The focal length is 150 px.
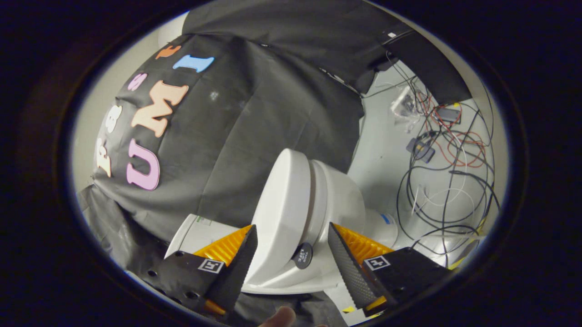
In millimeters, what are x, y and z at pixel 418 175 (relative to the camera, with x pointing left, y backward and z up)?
(-450, -400, -23)

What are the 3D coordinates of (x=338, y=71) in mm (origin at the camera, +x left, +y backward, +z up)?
(-314, -811, 808)

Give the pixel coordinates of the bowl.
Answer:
(346, 199)

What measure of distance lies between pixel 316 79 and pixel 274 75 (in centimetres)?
25.8

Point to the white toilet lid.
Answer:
(278,213)

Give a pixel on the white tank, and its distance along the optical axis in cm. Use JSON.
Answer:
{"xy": [193, 234], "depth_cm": 40.5}

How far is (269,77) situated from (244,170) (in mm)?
641

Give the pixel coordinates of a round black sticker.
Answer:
(302, 255)

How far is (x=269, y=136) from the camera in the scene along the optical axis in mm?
738

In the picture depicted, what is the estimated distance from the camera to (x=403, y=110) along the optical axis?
48.3cm

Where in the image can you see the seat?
(315, 199)

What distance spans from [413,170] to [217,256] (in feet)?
2.019

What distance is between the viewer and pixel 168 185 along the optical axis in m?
0.609

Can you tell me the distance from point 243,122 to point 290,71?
0.479 meters

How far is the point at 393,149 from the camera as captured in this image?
557mm

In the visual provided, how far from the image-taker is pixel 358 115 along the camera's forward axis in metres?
0.817

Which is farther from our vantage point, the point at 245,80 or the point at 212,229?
the point at 245,80

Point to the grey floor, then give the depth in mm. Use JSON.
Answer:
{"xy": [382, 154], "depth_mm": 614}

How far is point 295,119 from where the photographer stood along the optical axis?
0.752 m

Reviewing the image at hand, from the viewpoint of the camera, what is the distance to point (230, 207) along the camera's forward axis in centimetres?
72.4

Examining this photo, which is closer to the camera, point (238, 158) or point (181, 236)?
point (181, 236)

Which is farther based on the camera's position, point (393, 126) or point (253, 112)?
point (253, 112)

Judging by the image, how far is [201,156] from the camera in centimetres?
65.7
